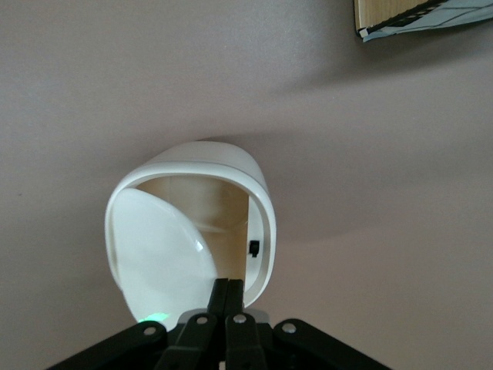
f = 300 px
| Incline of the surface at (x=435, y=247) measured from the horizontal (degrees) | 0 |
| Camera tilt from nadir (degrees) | 20 |
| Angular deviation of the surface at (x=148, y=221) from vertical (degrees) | 83 |
